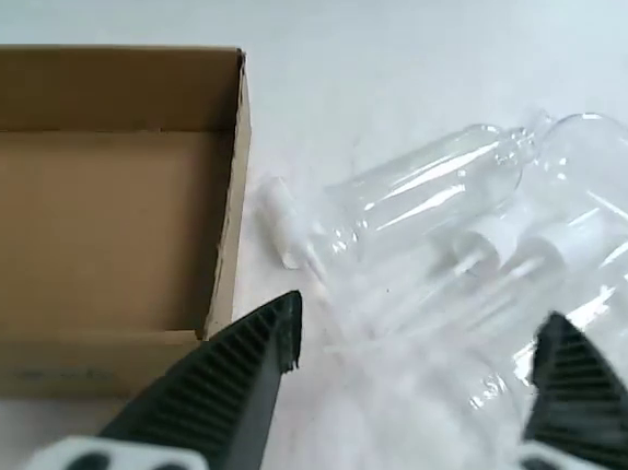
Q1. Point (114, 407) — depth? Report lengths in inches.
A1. around 7.6 inches

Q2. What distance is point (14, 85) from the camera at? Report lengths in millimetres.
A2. around 252 millimetres

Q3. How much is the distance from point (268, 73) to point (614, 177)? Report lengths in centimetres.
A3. around 21.5 centimetres

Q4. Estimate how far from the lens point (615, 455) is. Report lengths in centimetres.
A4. around 7.6 centimetres

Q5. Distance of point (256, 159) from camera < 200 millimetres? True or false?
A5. false

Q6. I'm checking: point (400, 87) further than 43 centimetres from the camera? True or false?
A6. false

